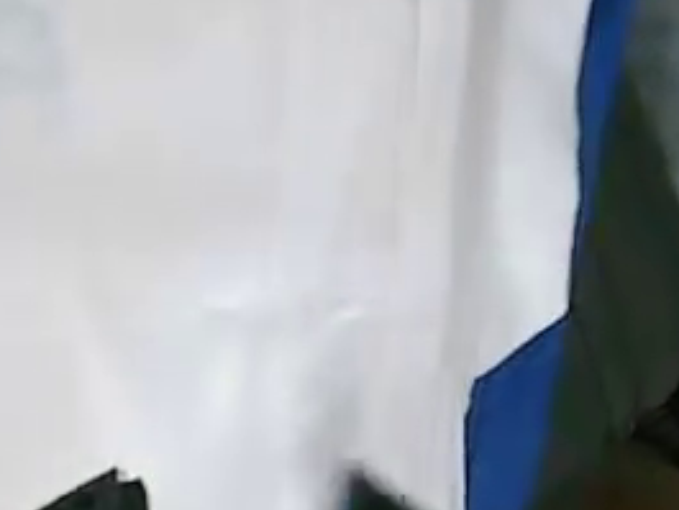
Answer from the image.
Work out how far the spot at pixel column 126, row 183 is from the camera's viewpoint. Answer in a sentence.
The camera depth at the spot at pixel column 126, row 183 is 20.5 cm.

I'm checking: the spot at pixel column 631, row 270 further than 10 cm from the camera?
yes

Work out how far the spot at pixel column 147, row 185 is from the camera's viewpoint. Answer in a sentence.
From the lens, the spot at pixel column 147, row 185 is about 20.4 cm away.

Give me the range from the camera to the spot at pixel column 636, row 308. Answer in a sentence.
In camera coordinates, the spot at pixel column 636, row 308 has a depth of 22.2 cm.

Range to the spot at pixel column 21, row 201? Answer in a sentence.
From where the picture was taken, the spot at pixel column 21, row 201 is about 20.9 cm away.

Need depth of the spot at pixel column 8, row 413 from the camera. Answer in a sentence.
The distance between the camera and the spot at pixel column 8, row 413 comes out to 20.9 cm.

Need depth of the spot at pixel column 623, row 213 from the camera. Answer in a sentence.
In this image, the depth of the spot at pixel column 623, row 213 is roughly 21.8 cm.

